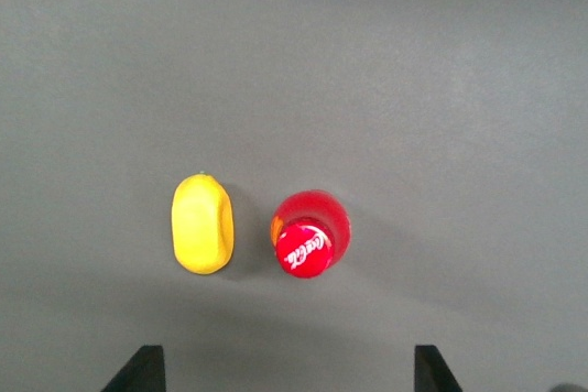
| nearer the camera, the yellow lemon located at column 202, row 209 or the bottle located at column 309, row 231 | bottle |
| the yellow lemon located at column 202, row 209 grasp width (mm) | 47 |
| the yellow lemon located at column 202, row 209 long side (mm) | 78 |
